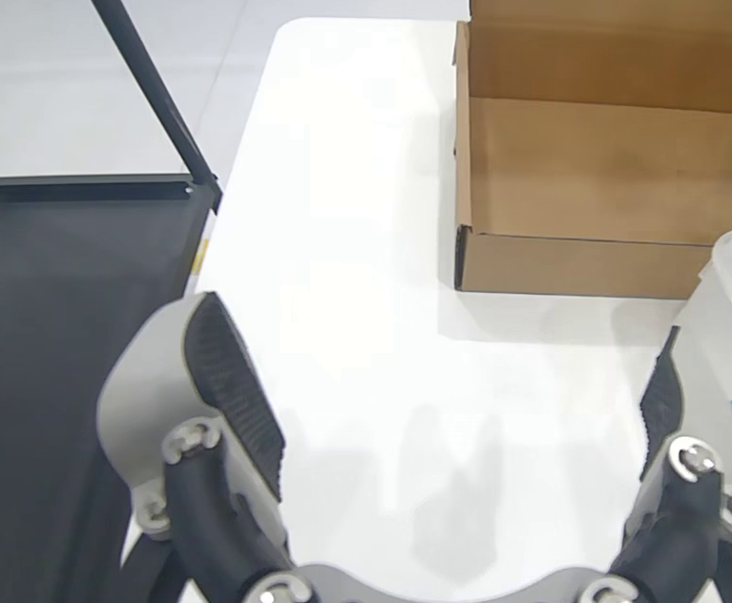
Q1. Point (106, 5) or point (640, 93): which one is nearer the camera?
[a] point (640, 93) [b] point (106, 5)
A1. a

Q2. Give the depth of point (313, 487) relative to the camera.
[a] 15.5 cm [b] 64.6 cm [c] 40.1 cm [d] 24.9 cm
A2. d

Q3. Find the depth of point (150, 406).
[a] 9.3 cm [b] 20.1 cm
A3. a

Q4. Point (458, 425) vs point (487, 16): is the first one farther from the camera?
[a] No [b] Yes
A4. a

